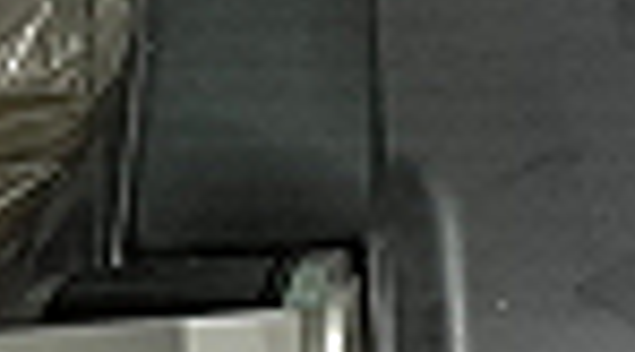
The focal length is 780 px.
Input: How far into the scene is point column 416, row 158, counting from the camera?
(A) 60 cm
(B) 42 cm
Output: B
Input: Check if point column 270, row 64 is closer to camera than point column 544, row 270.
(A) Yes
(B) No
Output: B
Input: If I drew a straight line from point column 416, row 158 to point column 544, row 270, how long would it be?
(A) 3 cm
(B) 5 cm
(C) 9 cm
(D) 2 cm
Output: C
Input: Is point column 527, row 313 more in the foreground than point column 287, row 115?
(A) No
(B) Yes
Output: B
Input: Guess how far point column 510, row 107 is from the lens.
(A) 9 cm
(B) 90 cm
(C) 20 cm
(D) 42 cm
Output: D
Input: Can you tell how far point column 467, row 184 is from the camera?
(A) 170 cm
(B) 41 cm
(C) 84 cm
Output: B
